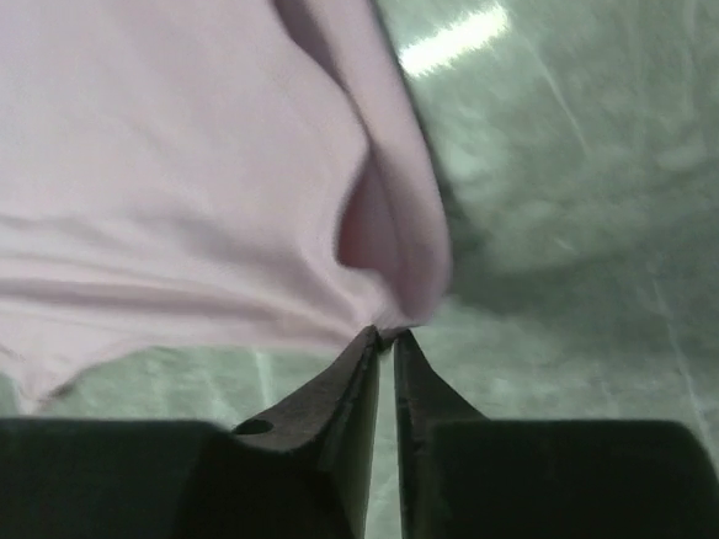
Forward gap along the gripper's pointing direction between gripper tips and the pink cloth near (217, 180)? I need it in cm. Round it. Around 6 centimeters forward.
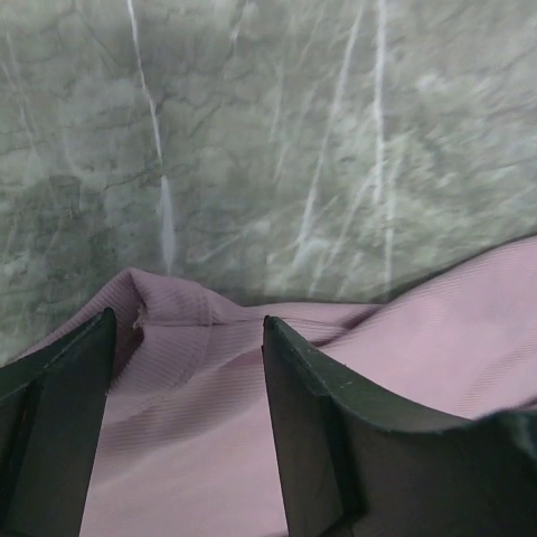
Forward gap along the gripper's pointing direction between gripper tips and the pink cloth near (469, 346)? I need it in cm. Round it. Around 4 centimeters forward.
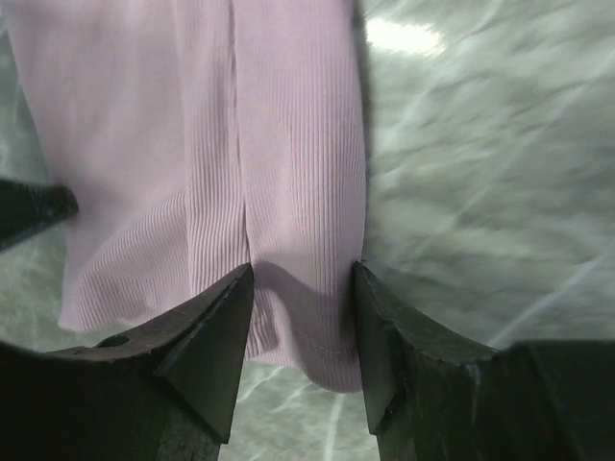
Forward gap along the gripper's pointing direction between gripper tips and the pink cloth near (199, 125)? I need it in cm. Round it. Around 5 centimeters forward.
